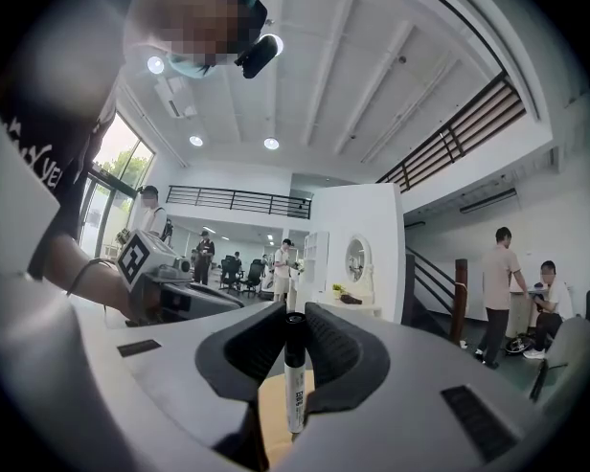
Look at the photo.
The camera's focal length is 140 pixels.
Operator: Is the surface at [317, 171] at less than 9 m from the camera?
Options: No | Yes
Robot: Yes
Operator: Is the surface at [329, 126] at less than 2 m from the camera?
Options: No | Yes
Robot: No
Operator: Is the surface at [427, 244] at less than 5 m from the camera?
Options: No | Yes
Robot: Yes
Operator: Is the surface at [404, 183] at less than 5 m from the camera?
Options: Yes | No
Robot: Yes
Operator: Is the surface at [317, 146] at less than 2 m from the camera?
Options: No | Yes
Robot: No
